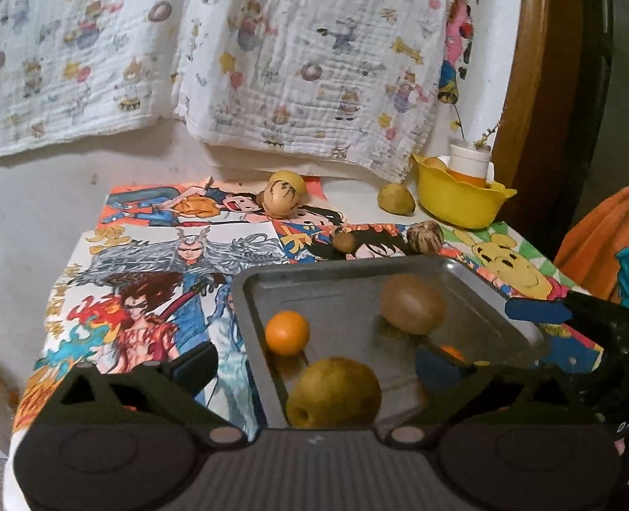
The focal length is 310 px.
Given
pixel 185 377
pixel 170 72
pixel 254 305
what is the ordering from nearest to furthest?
pixel 185 377, pixel 254 305, pixel 170 72

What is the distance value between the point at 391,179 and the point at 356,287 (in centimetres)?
35.3

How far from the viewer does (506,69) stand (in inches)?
20.27

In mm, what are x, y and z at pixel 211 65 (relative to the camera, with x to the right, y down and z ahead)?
(-139, -260, 347)

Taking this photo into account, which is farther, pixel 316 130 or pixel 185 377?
pixel 316 130

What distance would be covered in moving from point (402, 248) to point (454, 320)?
0.15 meters

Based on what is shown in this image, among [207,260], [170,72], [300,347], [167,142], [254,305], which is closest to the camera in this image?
[300,347]

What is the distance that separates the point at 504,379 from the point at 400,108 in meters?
0.55

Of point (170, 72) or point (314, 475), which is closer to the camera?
point (314, 475)

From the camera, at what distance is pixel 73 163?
0.39m

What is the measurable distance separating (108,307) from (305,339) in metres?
0.17

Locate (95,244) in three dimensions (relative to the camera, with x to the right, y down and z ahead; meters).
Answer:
(-0.249, -0.016, 0.289)

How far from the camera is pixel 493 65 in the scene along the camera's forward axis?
0.54 m

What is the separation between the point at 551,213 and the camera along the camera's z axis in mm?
648

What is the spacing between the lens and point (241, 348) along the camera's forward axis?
0.23 meters

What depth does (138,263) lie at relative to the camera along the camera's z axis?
28.4cm

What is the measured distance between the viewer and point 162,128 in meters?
0.43

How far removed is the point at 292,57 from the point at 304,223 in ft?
0.89

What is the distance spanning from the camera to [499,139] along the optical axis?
1.885ft

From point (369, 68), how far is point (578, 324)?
49.4 centimetres

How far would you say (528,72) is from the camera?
18.14 inches

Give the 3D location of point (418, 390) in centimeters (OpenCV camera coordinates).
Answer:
(8.2, 10.6, 21.7)

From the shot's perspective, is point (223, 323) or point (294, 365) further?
point (223, 323)
